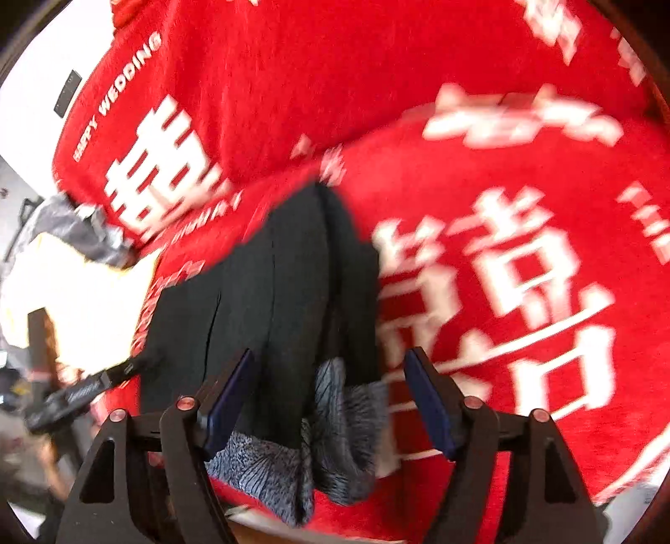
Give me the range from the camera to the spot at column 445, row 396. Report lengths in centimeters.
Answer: Estimated at 7.4 centimeters.
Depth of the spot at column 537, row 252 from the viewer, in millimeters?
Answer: I'd estimate 160 millimeters.
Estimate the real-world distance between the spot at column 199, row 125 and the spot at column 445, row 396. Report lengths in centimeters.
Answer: Close to 55.7 centimeters.
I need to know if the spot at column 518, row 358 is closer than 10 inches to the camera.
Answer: yes
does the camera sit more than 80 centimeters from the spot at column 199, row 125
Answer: no
